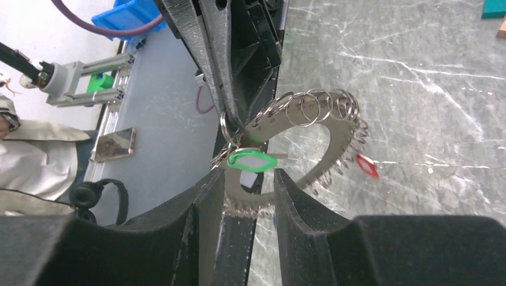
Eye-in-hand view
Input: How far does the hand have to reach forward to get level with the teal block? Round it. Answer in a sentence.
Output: The fingertips would draw level with the teal block after a forward move of 29 cm.
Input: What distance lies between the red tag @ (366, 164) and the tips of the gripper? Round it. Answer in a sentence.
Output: Right now, the red tag @ (366, 164) is 30 cm from the gripper tips.
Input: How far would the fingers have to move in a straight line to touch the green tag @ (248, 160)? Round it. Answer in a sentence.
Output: Right now, the green tag @ (248, 160) is 2 cm from the gripper tips.
